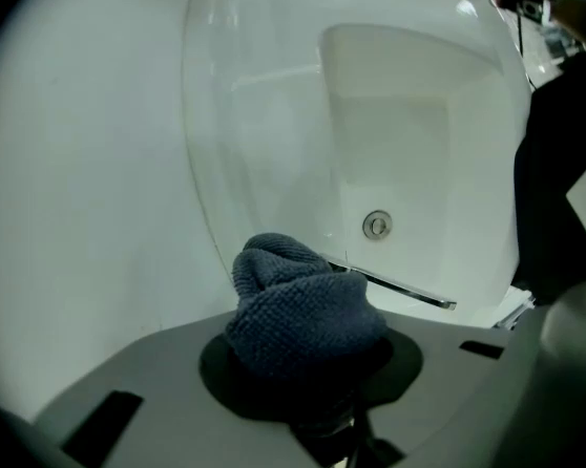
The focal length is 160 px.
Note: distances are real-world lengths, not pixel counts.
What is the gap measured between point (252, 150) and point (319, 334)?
15.3cm

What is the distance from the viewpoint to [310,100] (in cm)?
12.3

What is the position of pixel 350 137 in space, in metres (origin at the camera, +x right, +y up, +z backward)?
(0.097, 0.167, -0.235)

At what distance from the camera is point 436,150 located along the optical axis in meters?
0.216

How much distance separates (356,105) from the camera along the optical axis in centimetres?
20.7

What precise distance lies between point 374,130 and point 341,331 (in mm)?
304

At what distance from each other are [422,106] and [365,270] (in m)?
0.351

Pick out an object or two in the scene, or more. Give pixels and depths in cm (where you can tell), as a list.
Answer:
- basin drain [377,226]: 29.6 cm
- thin chrome faucet spout [403,290]
- bunched dark blue-grey cloth [301,312]: 6.4 cm

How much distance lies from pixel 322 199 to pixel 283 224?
47mm

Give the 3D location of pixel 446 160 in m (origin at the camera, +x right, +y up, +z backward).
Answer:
(0.312, 0.149, -0.217)

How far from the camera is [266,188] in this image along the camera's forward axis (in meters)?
0.149

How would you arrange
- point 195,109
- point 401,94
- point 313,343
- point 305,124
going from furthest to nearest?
point 401,94, point 305,124, point 195,109, point 313,343

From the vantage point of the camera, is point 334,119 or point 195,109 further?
point 334,119

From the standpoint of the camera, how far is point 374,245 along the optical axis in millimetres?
309

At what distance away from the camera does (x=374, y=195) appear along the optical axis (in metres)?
0.274

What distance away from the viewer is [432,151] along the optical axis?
0.717 feet

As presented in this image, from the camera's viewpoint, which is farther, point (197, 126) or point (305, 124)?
point (305, 124)

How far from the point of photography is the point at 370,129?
22.5 cm
